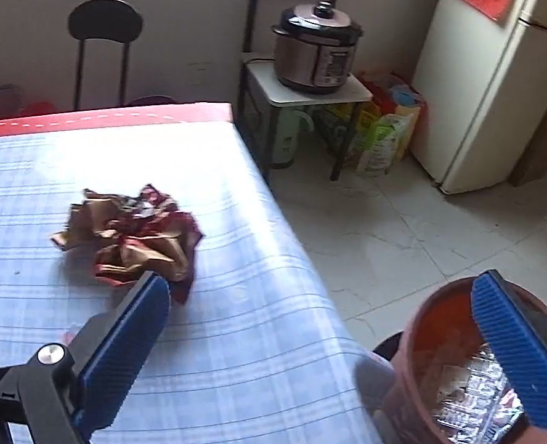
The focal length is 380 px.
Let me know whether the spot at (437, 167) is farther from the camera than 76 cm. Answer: Yep
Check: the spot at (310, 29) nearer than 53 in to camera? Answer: Yep
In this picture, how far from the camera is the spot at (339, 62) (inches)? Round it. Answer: 44 in
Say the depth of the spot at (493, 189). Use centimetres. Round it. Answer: 167 cm
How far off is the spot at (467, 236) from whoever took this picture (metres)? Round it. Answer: 1.44 m
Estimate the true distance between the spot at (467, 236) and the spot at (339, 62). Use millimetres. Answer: 900 mm
